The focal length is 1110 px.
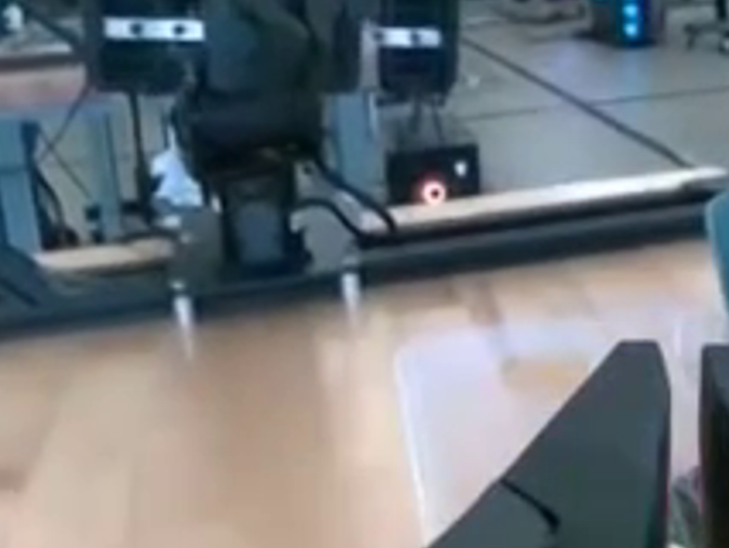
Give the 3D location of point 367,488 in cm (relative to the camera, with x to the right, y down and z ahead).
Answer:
(0.4, 9.6, 51.9)

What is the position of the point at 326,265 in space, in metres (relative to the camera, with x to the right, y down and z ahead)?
(-0.021, -0.007, 0.774)

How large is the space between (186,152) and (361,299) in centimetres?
14.8

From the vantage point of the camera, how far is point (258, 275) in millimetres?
767

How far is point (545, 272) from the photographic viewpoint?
0.764 m

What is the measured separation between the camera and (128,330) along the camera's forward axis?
2.474ft

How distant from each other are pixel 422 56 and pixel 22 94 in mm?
1542

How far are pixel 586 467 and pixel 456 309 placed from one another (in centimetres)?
64.8

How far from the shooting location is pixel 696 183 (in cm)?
87.5

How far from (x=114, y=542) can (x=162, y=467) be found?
0.207 ft

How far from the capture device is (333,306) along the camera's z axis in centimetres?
75.0

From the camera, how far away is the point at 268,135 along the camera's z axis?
2.433 ft

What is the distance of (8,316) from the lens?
768mm

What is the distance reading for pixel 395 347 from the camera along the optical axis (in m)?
0.671

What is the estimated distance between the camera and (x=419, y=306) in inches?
28.79

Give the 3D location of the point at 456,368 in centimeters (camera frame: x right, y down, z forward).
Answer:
(4.0, 3.9, 47.0)
